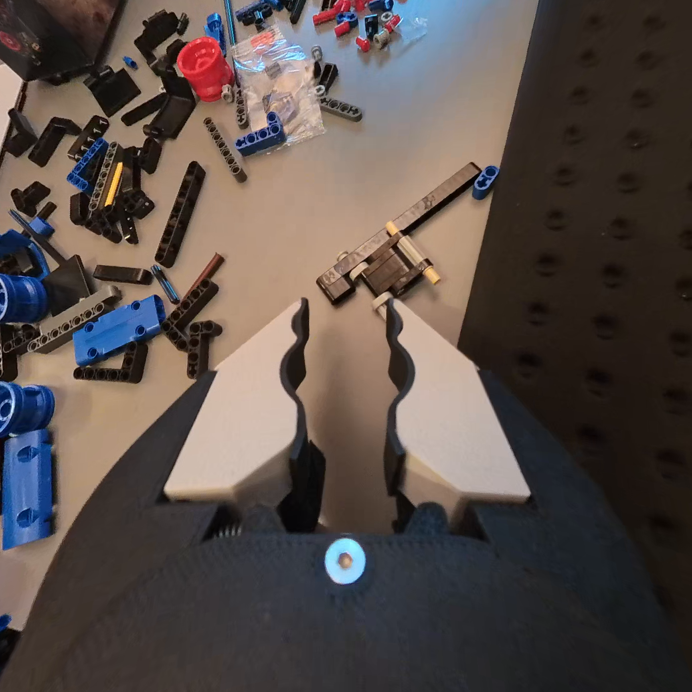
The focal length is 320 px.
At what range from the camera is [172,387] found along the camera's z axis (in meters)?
0.180

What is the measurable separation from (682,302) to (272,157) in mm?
216

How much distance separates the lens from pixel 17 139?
246 mm

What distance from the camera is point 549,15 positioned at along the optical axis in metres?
0.164

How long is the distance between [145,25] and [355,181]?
0.791ft

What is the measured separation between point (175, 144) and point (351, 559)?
270mm

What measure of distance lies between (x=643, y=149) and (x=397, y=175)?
0.108 m

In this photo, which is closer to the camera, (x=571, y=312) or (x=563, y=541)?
(x=563, y=541)

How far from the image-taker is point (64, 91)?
26.1cm

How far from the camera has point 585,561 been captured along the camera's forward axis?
0.175 ft

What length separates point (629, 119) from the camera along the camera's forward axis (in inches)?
5.39

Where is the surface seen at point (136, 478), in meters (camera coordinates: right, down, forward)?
(-0.042, 0.027, 0.066)

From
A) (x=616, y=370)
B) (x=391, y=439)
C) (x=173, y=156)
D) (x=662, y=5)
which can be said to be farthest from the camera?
(x=173, y=156)

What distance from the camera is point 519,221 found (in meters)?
0.140

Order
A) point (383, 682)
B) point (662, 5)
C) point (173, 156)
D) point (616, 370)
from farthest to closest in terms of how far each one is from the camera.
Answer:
point (173, 156) > point (662, 5) > point (616, 370) > point (383, 682)

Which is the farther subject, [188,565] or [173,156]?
[173,156]

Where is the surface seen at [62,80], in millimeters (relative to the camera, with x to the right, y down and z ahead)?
(-234, -220, 262)

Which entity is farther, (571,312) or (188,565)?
(571,312)

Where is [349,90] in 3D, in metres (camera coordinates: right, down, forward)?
(0.002, -0.161, 0.199)

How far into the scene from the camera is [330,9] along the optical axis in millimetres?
213

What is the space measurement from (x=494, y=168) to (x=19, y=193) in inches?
12.54

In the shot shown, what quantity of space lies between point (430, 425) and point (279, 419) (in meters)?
0.036

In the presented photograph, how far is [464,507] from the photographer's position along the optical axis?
6.2 cm
